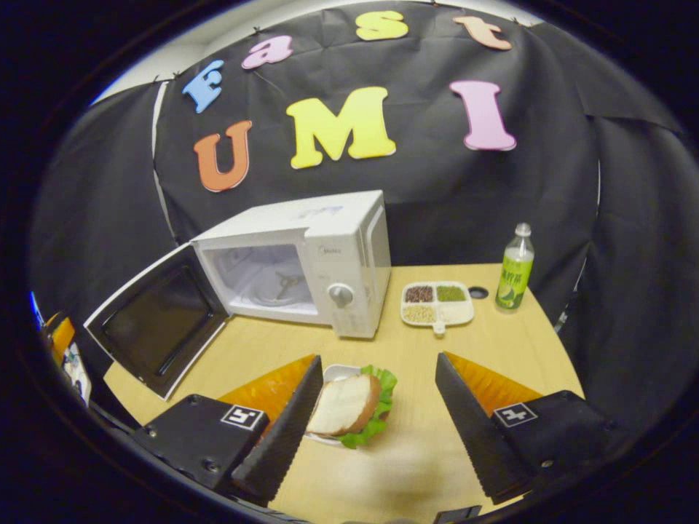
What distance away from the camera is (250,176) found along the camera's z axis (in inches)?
30.16

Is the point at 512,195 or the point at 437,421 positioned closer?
the point at 437,421

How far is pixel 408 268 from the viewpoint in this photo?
2.165 feet

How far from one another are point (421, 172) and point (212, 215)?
2.804ft

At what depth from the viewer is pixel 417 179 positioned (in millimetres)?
645

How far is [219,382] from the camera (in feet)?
1.195

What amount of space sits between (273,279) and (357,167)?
45.5 centimetres

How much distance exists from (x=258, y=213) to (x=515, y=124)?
839mm

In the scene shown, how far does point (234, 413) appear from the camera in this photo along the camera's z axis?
6.4 centimetres

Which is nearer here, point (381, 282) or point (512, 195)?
point (381, 282)

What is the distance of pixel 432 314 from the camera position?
43.4 centimetres

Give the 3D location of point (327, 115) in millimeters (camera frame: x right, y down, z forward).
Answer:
(-86, -545, 619)

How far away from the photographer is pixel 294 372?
11.4 centimetres

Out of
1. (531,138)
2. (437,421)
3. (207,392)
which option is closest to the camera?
(437,421)

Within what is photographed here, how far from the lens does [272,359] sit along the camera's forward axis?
16.39 inches

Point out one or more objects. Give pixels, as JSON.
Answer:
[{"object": "sandwich", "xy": [347, 403]}]

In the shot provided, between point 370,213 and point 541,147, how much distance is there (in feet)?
2.142

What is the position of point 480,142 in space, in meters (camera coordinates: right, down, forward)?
(0.383, -0.417, 0.530)
